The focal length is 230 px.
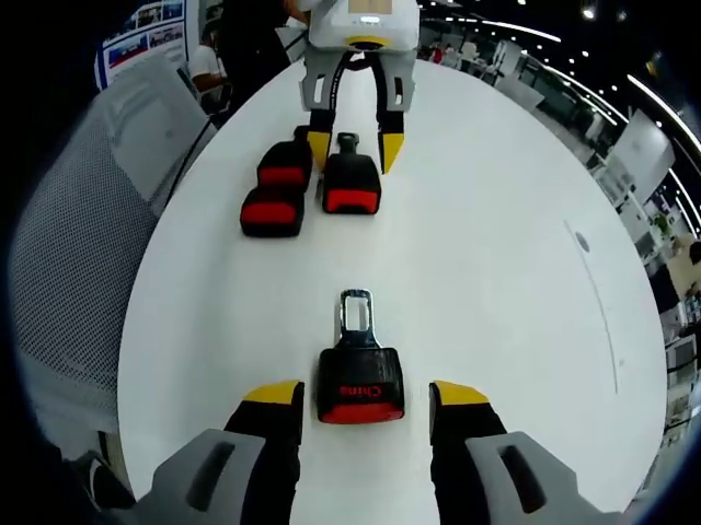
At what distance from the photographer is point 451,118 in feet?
1.312

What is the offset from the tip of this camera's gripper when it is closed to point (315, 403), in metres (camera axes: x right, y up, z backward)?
(-0.032, -0.027, -0.011)

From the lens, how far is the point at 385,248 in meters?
0.203

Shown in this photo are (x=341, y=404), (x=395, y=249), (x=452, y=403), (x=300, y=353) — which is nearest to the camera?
(x=452, y=403)

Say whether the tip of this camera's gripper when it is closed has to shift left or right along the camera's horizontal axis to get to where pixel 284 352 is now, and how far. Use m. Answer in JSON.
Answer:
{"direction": "left", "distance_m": 0.056}

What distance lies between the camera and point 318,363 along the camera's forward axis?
0.151m

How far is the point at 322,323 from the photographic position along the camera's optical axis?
0.165 m

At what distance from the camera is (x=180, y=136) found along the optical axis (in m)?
0.232

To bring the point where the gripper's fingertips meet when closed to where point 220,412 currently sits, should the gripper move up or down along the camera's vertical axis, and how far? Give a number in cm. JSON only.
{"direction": "down", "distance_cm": 3.9}

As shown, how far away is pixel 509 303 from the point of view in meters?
0.191

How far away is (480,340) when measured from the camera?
0.170m

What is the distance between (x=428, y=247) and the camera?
0.210 metres

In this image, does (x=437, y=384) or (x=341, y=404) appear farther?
(x=341, y=404)

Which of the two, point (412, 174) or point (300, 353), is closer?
point (300, 353)

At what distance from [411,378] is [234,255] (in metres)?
0.175

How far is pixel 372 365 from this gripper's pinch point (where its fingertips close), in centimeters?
1.1

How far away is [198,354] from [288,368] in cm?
7.4

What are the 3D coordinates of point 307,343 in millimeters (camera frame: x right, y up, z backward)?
(-36, -51, -156)

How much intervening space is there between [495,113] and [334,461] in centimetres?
90.2

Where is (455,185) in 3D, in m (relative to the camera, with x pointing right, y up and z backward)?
(0.125, 0.111, -0.266)

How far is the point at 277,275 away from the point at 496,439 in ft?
0.580

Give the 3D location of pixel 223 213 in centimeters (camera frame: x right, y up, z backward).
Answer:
(-13.6, 5.9, -20.4)

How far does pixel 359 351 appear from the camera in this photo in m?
0.141

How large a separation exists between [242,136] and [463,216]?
1.093 feet

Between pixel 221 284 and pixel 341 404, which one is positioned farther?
pixel 221 284

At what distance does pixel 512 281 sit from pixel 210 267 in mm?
290

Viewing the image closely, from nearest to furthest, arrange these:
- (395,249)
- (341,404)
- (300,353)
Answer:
(341,404)
(300,353)
(395,249)
